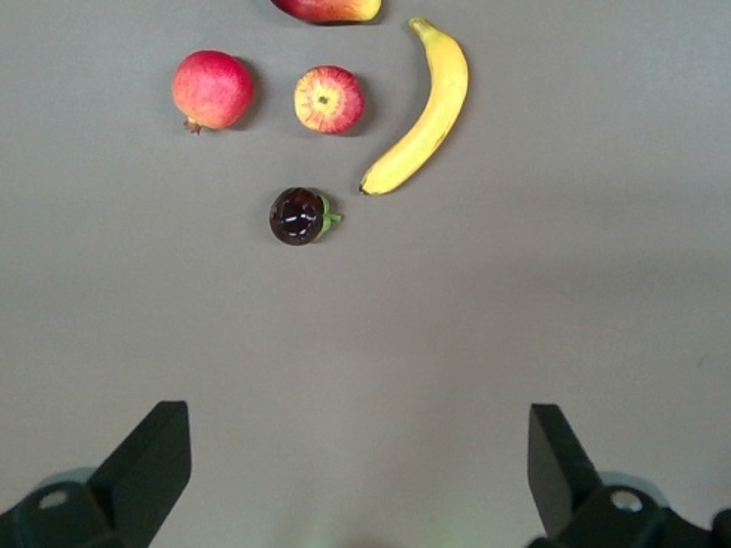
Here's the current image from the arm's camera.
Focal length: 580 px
<question>What would you say the width of the apple at [328, 97] is? I need it in cm. A rough figure will do. Return JSON.</question>
<answer>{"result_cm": 7}</answer>
